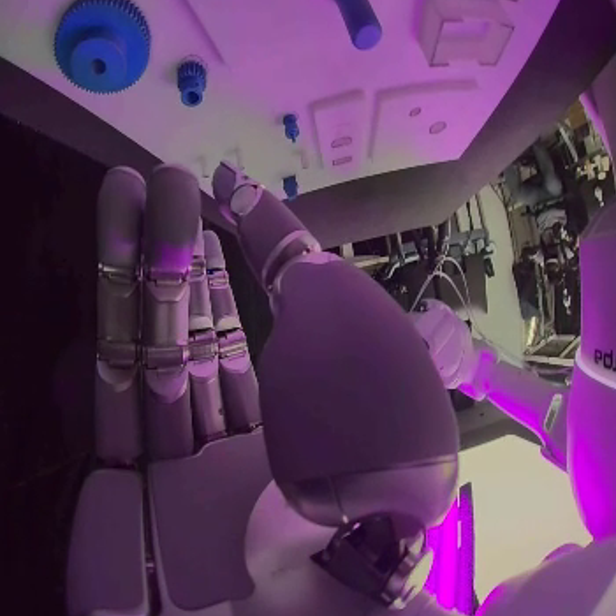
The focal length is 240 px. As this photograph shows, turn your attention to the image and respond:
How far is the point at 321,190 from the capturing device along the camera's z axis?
37.2 cm

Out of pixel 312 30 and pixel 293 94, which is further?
pixel 293 94

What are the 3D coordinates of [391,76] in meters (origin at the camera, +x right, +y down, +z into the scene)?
(0.080, -0.159, 0.165)

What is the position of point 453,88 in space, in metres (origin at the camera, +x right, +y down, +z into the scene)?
(0.151, -0.167, 0.174)

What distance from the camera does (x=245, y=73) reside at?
137 millimetres

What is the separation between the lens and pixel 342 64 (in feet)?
0.480

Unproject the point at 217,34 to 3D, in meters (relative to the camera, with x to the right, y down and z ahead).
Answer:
(-0.048, -0.132, 0.097)

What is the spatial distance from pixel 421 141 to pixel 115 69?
1.042 feet

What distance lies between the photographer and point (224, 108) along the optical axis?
165 mm

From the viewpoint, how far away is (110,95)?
0.105m

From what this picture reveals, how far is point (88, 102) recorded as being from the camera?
0.099m

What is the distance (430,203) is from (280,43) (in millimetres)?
497

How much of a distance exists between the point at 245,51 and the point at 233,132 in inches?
3.42

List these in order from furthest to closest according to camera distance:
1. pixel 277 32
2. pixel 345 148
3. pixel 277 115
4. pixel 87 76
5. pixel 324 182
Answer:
pixel 324 182 > pixel 345 148 > pixel 277 115 > pixel 277 32 > pixel 87 76

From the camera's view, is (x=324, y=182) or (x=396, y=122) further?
(x=324, y=182)

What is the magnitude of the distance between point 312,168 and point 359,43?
0.212 metres

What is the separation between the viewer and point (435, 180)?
39.3 cm

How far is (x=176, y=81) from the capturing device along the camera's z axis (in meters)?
0.124

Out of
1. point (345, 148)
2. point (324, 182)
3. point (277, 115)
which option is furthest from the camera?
point (324, 182)

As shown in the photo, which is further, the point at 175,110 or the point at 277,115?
the point at 277,115

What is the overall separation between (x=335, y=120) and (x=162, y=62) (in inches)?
6.20

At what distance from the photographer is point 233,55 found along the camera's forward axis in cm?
11.6

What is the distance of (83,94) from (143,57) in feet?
0.208
